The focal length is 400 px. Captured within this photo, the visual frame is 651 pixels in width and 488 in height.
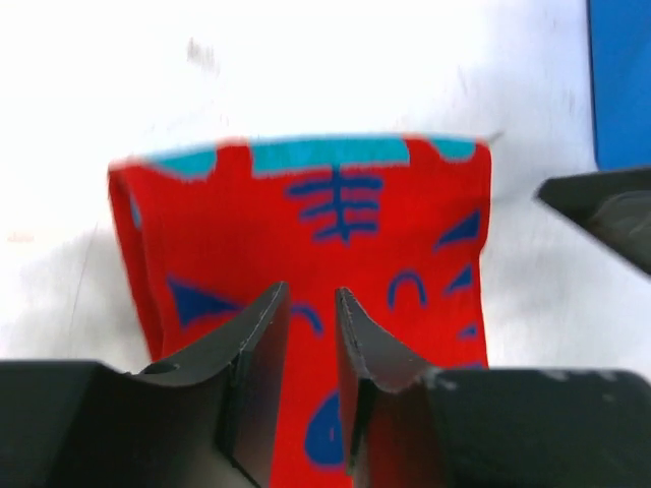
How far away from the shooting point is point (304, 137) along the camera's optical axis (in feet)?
0.83

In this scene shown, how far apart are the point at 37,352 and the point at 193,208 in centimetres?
9.9

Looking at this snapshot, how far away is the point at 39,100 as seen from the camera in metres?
0.18

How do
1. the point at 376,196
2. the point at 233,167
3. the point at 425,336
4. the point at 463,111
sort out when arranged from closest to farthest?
the point at 233,167
the point at 376,196
the point at 425,336
the point at 463,111

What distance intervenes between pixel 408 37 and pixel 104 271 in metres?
0.26

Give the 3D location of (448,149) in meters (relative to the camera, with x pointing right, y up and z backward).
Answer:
(0.096, 0.076, -0.307)

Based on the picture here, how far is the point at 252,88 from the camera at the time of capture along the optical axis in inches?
9.34

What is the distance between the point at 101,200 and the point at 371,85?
0.19 metres

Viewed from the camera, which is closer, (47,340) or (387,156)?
(47,340)

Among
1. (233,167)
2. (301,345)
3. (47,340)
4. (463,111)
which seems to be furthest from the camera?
(463,111)

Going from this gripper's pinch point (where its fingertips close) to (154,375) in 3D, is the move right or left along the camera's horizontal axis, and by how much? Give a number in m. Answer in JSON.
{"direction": "left", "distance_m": 0.023}

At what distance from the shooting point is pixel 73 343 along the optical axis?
19.2cm

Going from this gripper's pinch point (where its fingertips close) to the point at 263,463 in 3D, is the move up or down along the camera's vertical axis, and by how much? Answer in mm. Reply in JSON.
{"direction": "down", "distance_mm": 34}

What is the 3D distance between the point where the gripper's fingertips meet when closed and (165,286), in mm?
93

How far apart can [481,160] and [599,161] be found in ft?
0.68

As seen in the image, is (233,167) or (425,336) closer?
(233,167)

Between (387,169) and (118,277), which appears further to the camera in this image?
(387,169)

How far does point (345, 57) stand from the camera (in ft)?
0.89

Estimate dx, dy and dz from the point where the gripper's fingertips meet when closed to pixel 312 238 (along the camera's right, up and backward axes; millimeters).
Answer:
(-2, 24, -103)

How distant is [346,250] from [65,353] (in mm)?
165

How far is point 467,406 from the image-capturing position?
3.1 cm

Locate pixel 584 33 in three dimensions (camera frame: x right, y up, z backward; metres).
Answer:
(0.281, 0.232, -0.425)

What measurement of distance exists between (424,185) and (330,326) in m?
0.12

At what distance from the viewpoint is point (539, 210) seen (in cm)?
38.8

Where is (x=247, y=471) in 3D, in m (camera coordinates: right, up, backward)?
(-0.014, -0.043, -0.076)

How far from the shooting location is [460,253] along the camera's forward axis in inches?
12.34

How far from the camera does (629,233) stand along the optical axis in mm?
150
